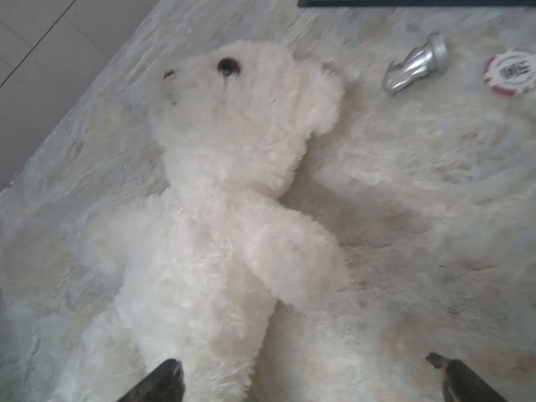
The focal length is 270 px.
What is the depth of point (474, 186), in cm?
19.4
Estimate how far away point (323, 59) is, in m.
0.27
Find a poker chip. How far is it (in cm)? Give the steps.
Position in the image: (515, 72)
Opposite edges: (508, 95), (520, 49)
Size in the image = √((520 - 508)² + (95 - 49)²) = 48 px
Real size ≈ 3.9 cm
Distance from the camera = focal length · real size / size in the image = 270 · 3.9 / 48 = 21.9 cm
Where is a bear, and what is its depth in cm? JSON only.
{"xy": [219, 212], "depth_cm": 15.9}
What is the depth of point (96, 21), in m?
0.41
